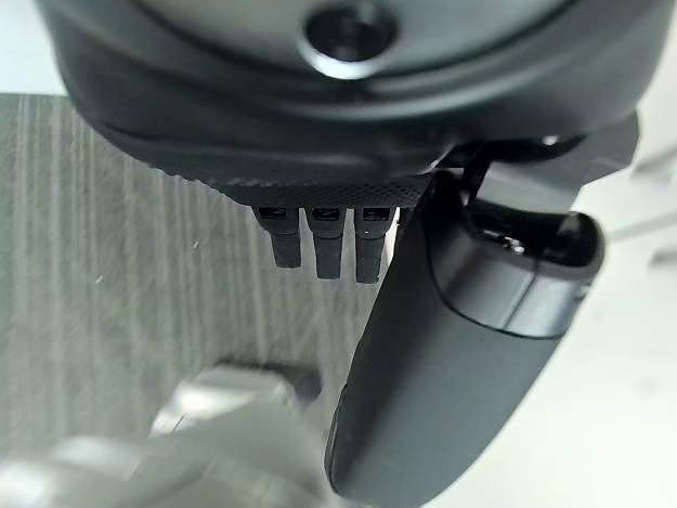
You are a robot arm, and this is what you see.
is the spot at 98,237 nearer to camera compared to the spot at 322,220
Reply YES or NO.
Answer: NO
is the spot at 467,452 nearer to camera compared to the spot at 8,405
Reply YES or NO.
Answer: YES
is the spot at 589,146 nearer to camera compared to the spot at 360,255
Reply YES or NO.
Answer: YES
How far apart, point to point, are the spot at 322,220 and the spot at 8,405? A rough figure will do.
Answer: ~66 centimeters
Roughly how far is the spot at 360,255 from the spot at 144,494 in the actual scene? A rough figure will do.
Answer: ~13 centimeters
